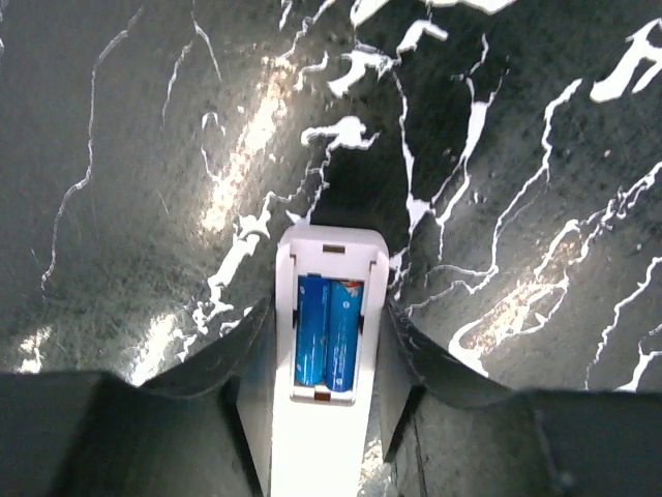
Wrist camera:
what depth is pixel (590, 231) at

Approx. 134 millimetres

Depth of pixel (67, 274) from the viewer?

Approx. 157 millimetres

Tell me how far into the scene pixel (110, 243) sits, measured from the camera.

Approx. 150 millimetres

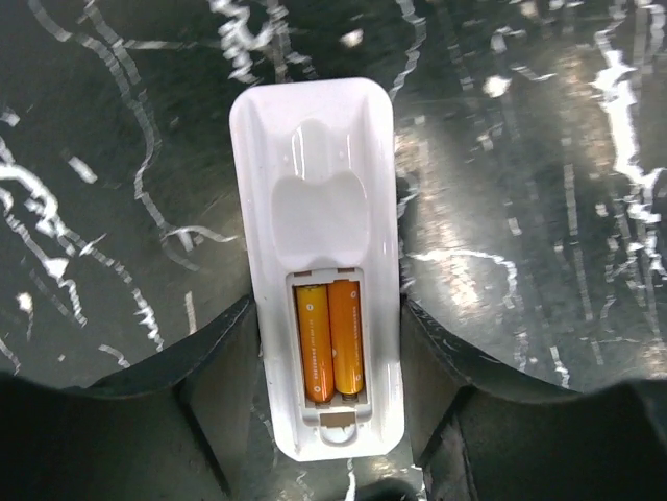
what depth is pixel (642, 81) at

Approx. 128 millimetres

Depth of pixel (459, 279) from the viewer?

Approx. 149 millimetres

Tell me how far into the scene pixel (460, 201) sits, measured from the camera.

Approx. 141 millimetres

